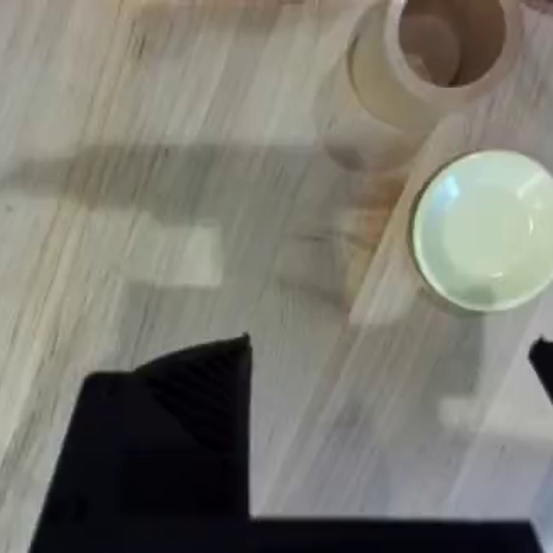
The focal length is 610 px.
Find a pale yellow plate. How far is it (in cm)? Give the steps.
Location: (489, 238)
Edge pixels: (490, 150), (490, 311)
Size in the image = 311 − 150 = 161 px
True size ≈ 7.9 cm
Depth = focal length × true size / size in the image = 610 × 7.9 / 161 = 29.9 cm
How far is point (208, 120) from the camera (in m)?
0.302
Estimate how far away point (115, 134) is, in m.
0.300
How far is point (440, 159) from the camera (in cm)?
31.1
